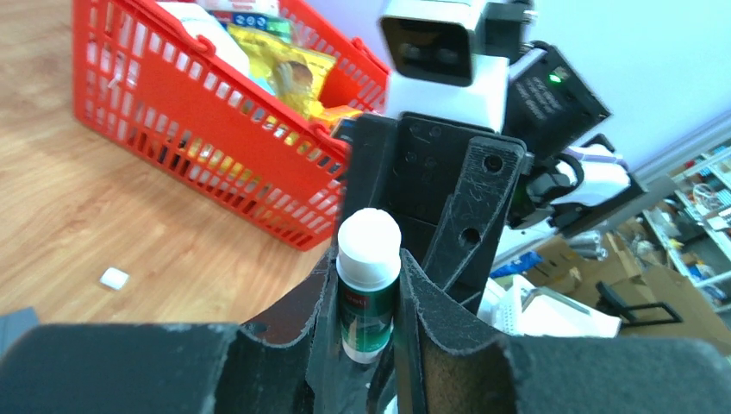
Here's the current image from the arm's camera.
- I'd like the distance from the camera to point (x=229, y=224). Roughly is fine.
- 57cm
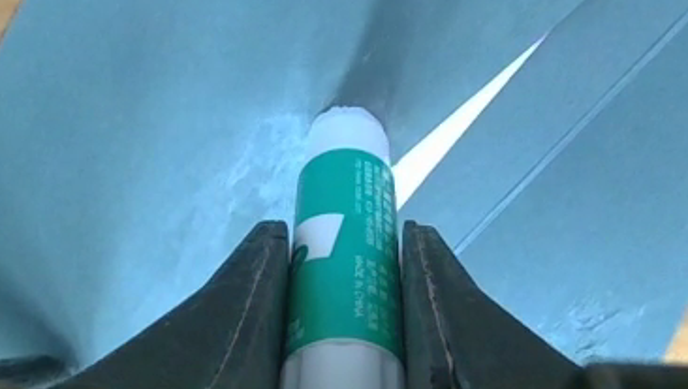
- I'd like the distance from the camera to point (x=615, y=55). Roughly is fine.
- 16cm
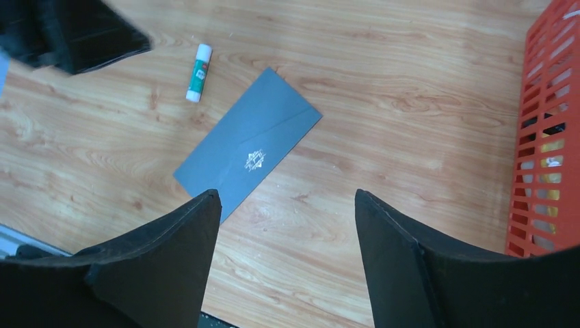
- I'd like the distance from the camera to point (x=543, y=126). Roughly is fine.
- 29cm
